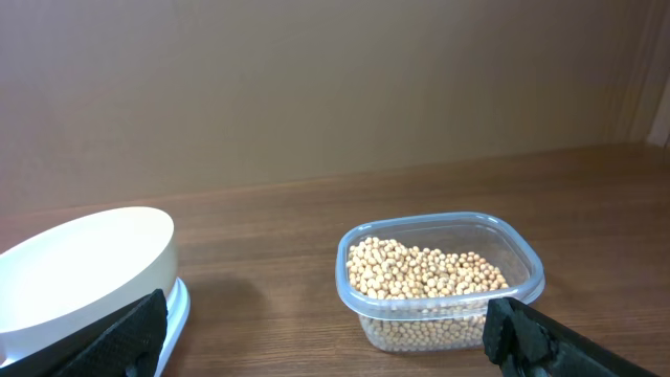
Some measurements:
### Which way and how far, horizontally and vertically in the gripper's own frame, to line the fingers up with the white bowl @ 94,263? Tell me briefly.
Go 25.9 cm left and 15.6 cm down.

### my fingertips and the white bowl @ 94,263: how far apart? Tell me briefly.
Something like 37.7 cm.

